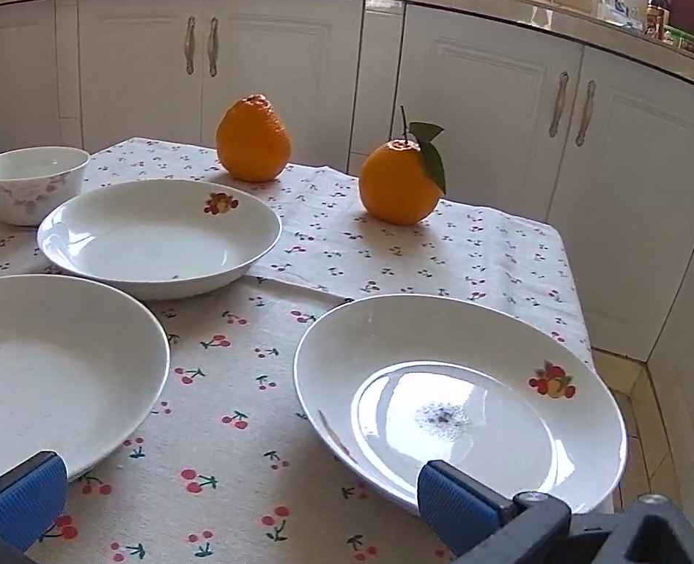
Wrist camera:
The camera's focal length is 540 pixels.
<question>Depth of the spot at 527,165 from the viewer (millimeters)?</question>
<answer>about 1129 millimeters</answer>
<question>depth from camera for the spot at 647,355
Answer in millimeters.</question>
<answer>about 1233 millimeters</answer>
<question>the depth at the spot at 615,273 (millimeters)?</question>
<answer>about 1173 millimeters</answer>
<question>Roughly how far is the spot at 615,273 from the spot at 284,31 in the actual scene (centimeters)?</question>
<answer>about 91.7 centimeters</answer>
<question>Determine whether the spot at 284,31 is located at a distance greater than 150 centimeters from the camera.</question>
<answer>no</answer>
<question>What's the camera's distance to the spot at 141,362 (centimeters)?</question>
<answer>about 25.7 centimeters</answer>
